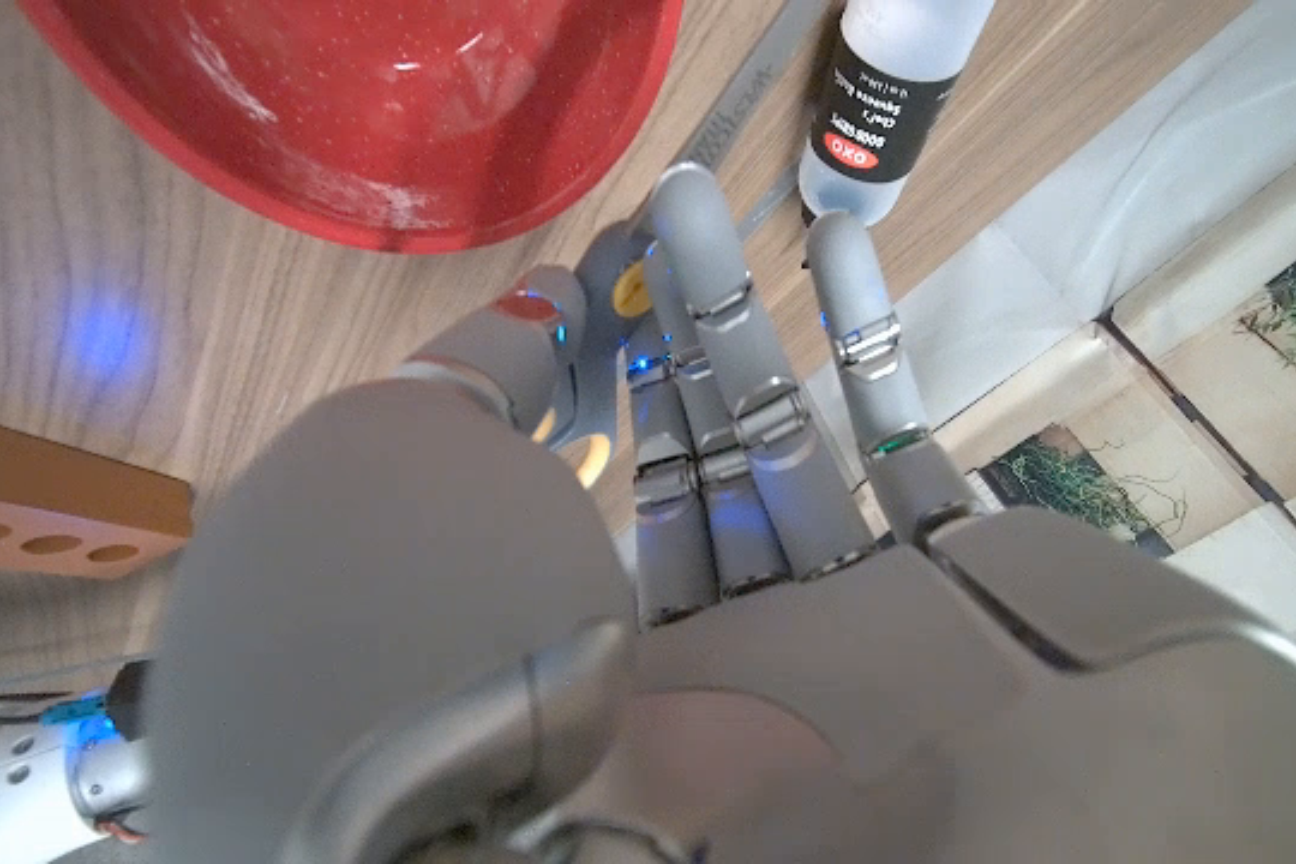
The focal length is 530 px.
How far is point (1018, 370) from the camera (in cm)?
49.1
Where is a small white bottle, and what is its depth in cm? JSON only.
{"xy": [908, 37], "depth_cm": 22.5}
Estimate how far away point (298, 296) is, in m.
0.260
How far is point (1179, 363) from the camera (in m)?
0.427
